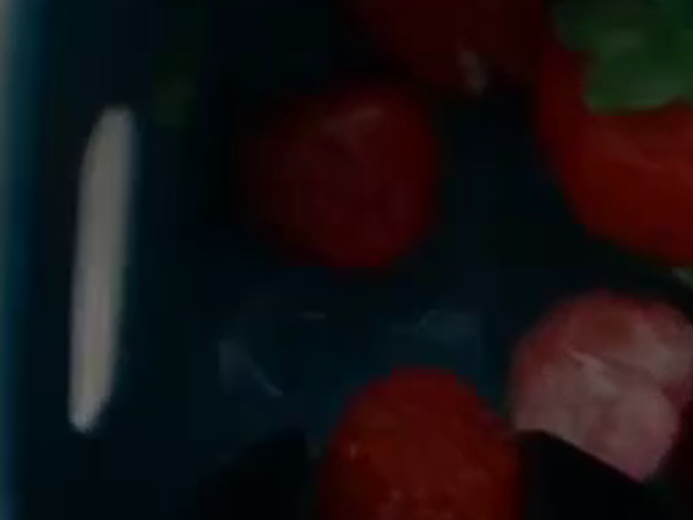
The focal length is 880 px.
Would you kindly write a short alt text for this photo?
Strawberries in a dark blue container, dimly lit

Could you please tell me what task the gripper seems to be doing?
Picking up or sorting fruit

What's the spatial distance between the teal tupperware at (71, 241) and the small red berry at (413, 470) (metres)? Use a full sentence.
The 3D distance between the teal tupperware at (71, 241) and the small red berry at (413, 470) comes to 0.045 m.

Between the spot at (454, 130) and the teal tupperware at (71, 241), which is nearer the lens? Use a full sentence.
In this photo, of the teal tupperware at (71, 241) and the spot at (454, 130), the one closer to the camera is the teal tupperware at (71, 241).

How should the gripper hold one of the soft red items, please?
Grip it lightly and lift it slowly so that it doesn't bruise.

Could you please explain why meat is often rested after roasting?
Resting helps the meat keep more of its juices when it is sliced.

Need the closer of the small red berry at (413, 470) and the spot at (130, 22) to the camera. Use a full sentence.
Of the small red berry at (413, 470) and the spot at (130, 22), the camera is closer to the spot at (130, 22).

